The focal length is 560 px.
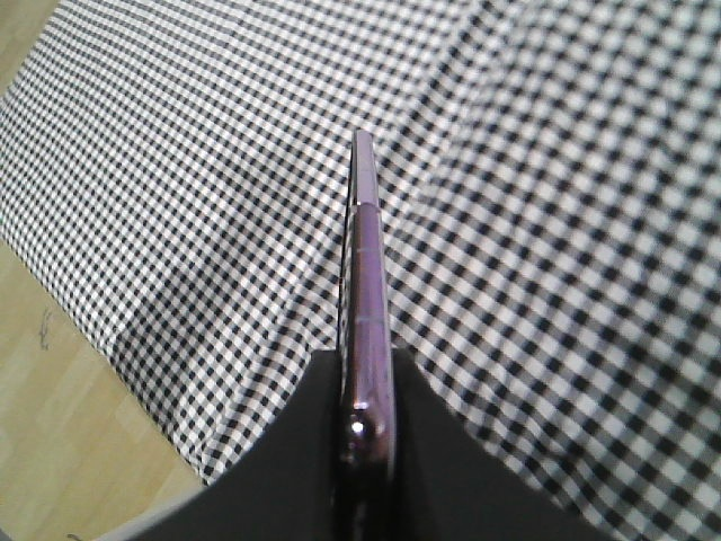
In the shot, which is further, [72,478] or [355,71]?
[72,478]

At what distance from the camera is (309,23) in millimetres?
553

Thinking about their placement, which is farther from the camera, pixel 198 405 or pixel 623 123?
pixel 198 405

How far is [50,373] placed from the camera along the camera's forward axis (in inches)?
65.87

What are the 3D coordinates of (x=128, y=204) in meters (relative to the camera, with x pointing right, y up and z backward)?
(-0.333, 0.074, -0.799)

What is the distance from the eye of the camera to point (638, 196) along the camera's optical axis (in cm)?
38.9

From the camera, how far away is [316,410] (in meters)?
0.072

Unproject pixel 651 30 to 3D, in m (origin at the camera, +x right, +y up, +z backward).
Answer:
(0.208, 0.162, -0.404)

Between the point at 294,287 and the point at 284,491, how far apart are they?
583 mm

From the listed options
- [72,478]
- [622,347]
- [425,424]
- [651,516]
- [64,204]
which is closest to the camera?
[425,424]

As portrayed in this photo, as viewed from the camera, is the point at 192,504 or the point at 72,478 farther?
the point at 72,478

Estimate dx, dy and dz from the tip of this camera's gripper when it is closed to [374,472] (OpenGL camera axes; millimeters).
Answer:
(1, 2, 49)

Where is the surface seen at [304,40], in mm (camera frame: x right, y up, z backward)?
(-74, 278, -717)

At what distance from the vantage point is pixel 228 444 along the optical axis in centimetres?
60.9

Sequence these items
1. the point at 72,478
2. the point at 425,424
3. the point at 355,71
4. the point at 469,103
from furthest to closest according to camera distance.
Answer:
the point at 72,478 → the point at 355,71 → the point at 469,103 → the point at 425,424

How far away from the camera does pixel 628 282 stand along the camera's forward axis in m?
0.381

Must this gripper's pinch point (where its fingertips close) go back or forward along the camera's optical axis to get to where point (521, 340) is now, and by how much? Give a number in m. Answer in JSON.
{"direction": "forward", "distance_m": 0.281}

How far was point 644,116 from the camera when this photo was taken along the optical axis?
397 millimetres

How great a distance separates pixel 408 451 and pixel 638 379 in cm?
33.0

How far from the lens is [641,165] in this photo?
0.392 meters

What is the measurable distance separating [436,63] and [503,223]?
250 millimetres

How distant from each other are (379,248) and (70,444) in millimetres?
1677

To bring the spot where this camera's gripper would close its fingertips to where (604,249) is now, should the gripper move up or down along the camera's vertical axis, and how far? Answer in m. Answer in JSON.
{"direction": "up", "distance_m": 0.035}

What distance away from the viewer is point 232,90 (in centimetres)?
60.8

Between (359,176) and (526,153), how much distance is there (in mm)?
301

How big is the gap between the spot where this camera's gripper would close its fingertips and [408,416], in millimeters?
30

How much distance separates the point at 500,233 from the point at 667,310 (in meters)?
0.124
